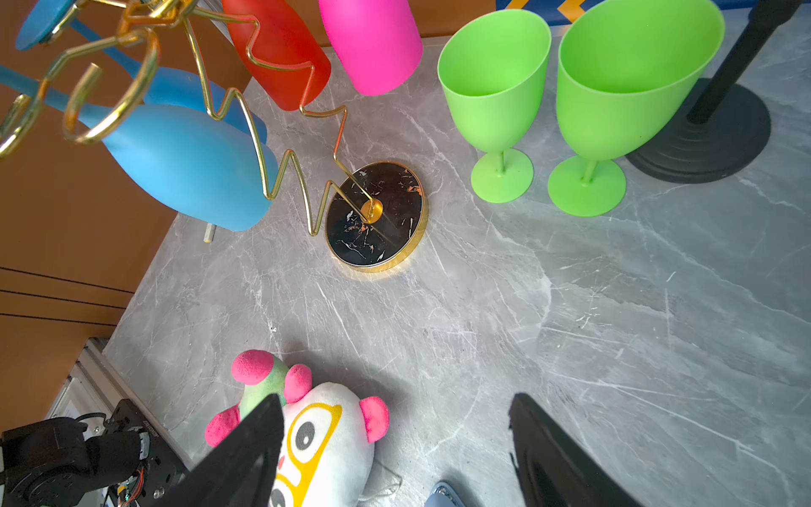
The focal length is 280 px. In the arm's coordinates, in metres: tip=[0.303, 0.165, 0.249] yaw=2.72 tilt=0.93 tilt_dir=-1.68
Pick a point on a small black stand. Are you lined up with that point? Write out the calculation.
Small black stand: at (714, 138)
Spot straight below the gripper: (480, 384)
Gap right in the picture ≈ 0.245 m
Gap up in the picture ≈ 0.202 m
Picture right, in the arm's axes = (cos(yaw), sin(yaw)) = (cos(2.72), sin(2.72)) = (-0.912, 0.409)
Picture up, in the arm's axes = (-sin(yaw), cos(yaw)) = (-0.409, -0.912)
Move = gap right × picture right + gap up × picture up = 0.245 × (-0.912, 0.409) + 0.202 × (-0.409, -0.912) = (-0.306, -0.084) m
New position = tip + move = (0.303, 0.165) + (-0.306, -0.084) = (-0.003, 0.081) m
Length of the move = √((-0.306)² + (-0.084)²) = 0.317 m
Lined up (within 0.02 m)? 0.317 ≥ 0.02, so no
